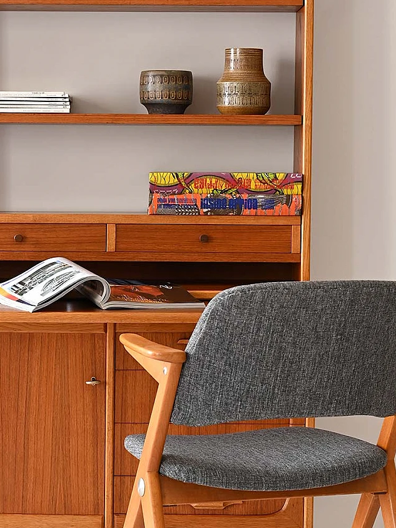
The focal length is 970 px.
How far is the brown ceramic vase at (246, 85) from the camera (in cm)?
246.9
